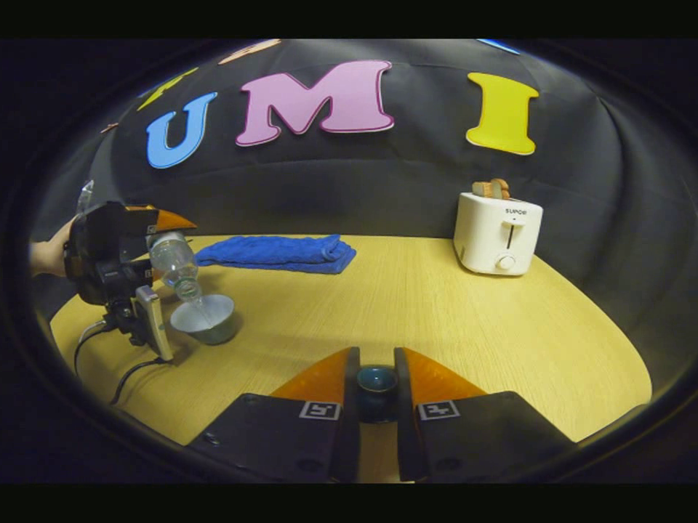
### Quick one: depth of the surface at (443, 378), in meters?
0.092 meters

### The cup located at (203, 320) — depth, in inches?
9.2 inches

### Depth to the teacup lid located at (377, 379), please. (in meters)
0.107 meters

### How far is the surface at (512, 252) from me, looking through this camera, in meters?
0.315 meters

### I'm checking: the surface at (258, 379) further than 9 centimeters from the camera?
yes

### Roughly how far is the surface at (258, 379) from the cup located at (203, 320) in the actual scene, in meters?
0.112 meters

